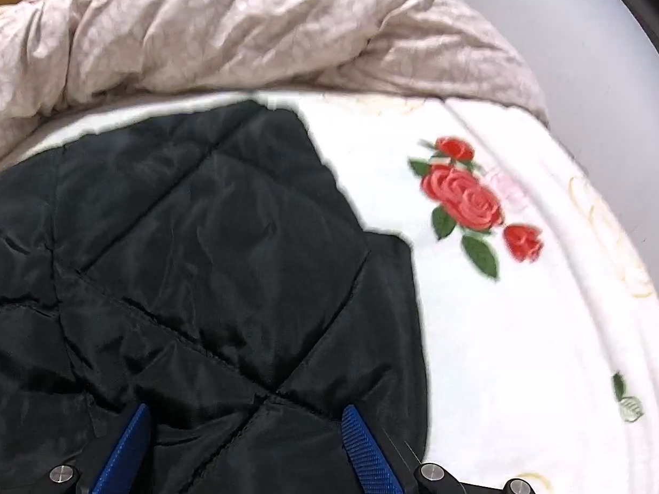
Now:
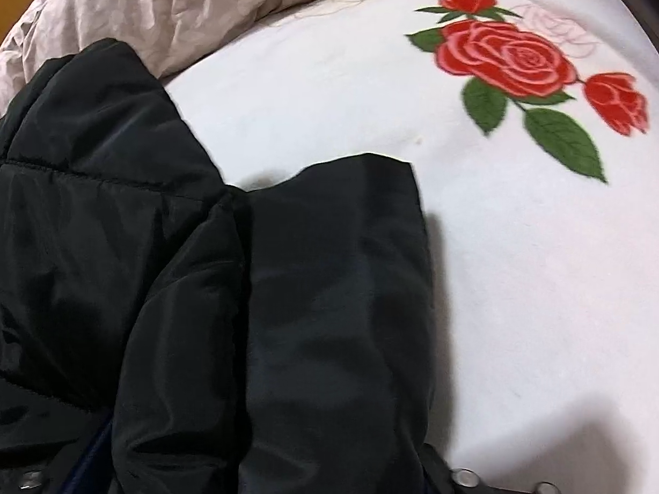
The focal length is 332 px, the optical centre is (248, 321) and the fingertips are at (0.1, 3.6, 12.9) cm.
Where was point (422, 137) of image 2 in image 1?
[403, 230]
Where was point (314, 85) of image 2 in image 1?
[339, 167]
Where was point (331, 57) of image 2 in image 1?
[354, 151]
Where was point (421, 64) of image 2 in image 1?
[412, 183]
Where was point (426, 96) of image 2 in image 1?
[410, 207]
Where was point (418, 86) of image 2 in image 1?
[406, 197]
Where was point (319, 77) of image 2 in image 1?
[343, 162]
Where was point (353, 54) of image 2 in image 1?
[369, 157]
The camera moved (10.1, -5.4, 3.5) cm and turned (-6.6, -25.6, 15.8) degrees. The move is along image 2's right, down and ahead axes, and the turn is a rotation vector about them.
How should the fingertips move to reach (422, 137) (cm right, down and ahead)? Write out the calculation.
In image 1: (403, 230)
Lens distortion: significant, but it mostly cancels in the depth
Corrected for the turn = (403, 230) rotated by (6.6, 25.6, -15.8) degrees = (609, 55)
Parallax in x = 609 - 422 = 187 px
Pixels from centre = 609 - 248 = 361 px
Depth = (focal length * move right - pixels from centre * move ahead) / parallax = (332 * 10.1 - 361 * 3.5) / 187 = (3353.2 - 1263.5) / 187 = 2089.7 / 187 = 11.2 cm
Right of the camera: about 7.5 cm
Down from the camera: about -8.0 cm
Offset = (right, down, depth) - fingertips = (7.5, -8.0, 11.2) - (0.1, 3.6, 12.9) = (7.4, -11.6, -1.7) cm
Between the fingers? no
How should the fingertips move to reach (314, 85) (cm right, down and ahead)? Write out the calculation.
In image 1: (339, 167)
Lens distortion: significant, but it mostly cancels in the depth
Corrected for the turn = (339, 167) rotated by (6.6, 25.6, -15.8) degrees = (475, 21)
Parallax in x = 475 - 314 = 161 px
Pixels from centre = 475 - 248 = 227 px
Depth = (focal length * move right - pixels from centre * move ahead) / parallax = (332 * 10.1 - 227 * 3.5) / 161 = (3353.2 - 794.5) / 161 = 2558.7 / 161 = 15.9 cm
Right of the camera: about 4.0 cm
Down from the camera: about -14.2 cm
Offset = (right, down, depth) - fingertips = (4.0, -14.2, 15.9) - (0.1, 3.6, 12.9) = (3.9, -17.8, 3.0) cm
Between the fingers? no
